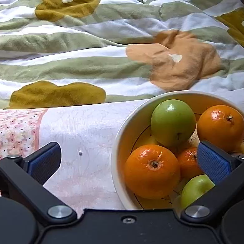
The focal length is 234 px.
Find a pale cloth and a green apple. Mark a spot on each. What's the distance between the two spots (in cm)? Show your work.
Pale cloth: at (82, 125), depth ~ 30.7 cm
Green apple: at (172, 122), depth ~ 25.4 cm
Offset across the image ~ 11.1 cm
Depth offset = 30.7 - 25.4 = 5.3 cm
Total distance = sqrt(offset across the image**2 + depth offset**2) = sqrt(11.1**2 + 5.3**2) = 12.3 cm
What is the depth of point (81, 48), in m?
0.69
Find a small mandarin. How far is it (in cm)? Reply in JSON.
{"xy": [187, 162], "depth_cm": 23.9}
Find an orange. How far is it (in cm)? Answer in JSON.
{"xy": [221, 128], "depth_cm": 24.7}
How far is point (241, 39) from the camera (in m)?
0.75
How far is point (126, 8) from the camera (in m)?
0.75
